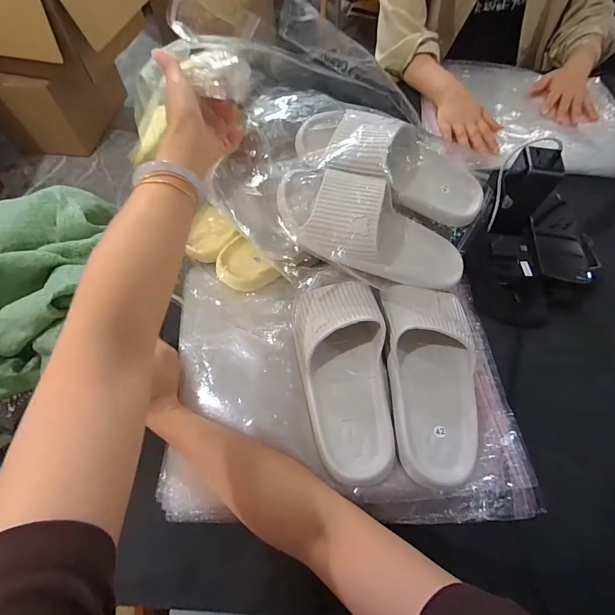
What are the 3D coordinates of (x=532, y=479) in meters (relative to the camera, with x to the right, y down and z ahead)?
(0.237, 0.181, 0.361)

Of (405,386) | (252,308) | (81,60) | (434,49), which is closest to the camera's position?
(405,386)

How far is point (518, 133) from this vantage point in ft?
2.150

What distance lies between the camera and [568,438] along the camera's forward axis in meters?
0.433

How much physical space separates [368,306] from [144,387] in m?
0.260

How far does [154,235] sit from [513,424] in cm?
42.5

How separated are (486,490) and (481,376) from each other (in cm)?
12.9

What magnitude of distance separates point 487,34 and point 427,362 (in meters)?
0.924

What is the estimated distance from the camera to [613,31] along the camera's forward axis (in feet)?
2.598

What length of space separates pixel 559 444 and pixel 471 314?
0.632ft

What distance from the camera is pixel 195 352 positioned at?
427mm

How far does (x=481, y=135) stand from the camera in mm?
653

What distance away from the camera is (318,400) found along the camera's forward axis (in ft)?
1.308

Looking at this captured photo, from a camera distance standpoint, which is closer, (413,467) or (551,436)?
(413,467)

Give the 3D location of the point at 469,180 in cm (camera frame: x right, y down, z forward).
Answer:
(22.3, -17.5, 47.2)

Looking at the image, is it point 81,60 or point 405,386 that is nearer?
point 405,386

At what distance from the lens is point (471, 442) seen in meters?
0.383

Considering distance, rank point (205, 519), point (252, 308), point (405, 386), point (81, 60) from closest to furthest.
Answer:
point (205, 519)
point (405, 386)
point (252, 308)
point (81, 60)

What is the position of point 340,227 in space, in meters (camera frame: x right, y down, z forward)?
(0.038, -0.093, 0.400)

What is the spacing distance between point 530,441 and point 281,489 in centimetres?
34.7

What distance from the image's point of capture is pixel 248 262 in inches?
19.56

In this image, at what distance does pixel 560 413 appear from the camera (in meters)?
0.449

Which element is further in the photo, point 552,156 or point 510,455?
point 552,156
